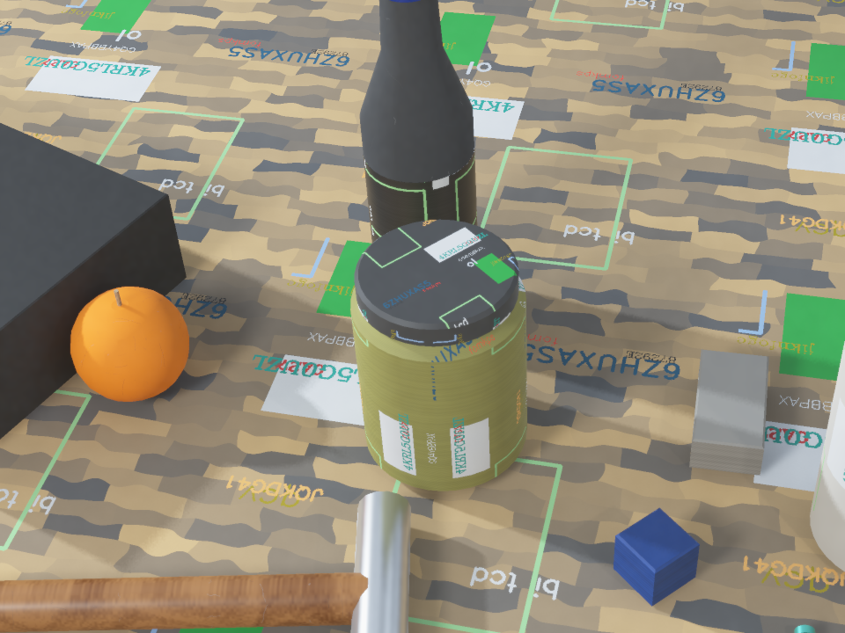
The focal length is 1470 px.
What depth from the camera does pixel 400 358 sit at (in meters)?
0.696

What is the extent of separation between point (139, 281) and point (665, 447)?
1.045 feet

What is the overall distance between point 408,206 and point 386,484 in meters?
0.148

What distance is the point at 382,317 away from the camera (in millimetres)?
691

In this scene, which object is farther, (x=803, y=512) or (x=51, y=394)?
(x=51, y=394)

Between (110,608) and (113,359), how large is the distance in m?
0.147

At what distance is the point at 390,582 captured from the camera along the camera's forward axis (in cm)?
69.4

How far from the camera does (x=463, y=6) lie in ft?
3.635

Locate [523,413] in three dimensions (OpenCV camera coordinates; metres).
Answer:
(0.052, 0.050, 0.760)

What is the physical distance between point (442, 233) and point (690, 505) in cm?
18.8

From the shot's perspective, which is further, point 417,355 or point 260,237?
point 260,237

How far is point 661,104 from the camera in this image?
1.004 metres

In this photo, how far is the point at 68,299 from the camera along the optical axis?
813 mm

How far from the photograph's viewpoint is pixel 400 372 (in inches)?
27.71

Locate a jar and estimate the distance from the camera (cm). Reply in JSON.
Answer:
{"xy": [441, 353], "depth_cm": 69.3}

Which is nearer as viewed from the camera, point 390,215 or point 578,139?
point 390,215

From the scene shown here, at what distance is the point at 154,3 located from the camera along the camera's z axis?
1135mm

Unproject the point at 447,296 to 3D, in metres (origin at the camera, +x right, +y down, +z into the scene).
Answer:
(0.012, -0.009, 0.696)
